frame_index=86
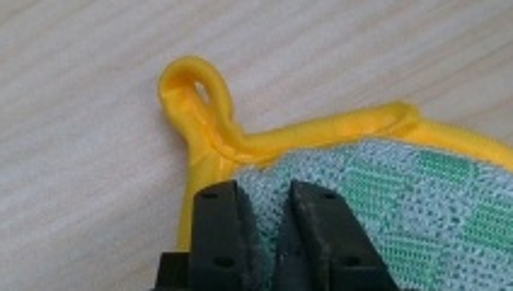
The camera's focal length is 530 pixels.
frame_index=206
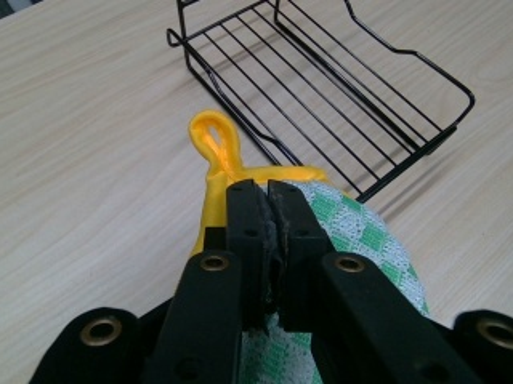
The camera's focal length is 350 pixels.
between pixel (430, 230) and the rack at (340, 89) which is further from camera The rack at (340, 89).
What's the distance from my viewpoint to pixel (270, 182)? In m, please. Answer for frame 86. 0.103 metres.
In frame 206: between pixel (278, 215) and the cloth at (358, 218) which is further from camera The cloth at (358, 218).
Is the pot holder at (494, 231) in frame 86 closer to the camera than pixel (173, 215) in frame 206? Yes.
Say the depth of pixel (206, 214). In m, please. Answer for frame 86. 0.090 metres.
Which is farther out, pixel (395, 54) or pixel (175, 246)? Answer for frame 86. Pixel (395, 54).
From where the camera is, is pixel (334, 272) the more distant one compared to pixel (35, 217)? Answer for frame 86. No.
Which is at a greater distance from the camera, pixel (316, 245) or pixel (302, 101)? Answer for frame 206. Pixel (302, 101).
